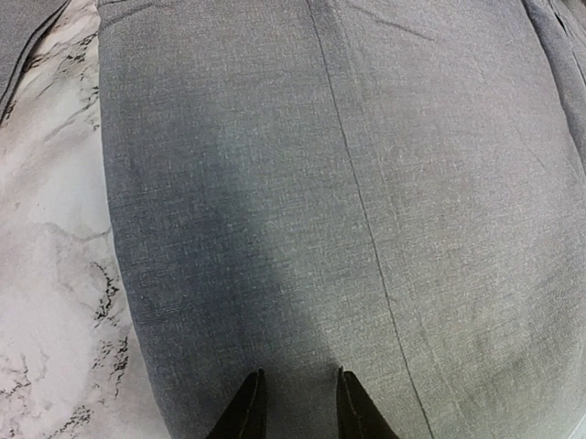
fingertips—the grey cloth located at (346, 178) distance?
[1] 0.072 m
[2] 0.135 m
Answer:
[1]
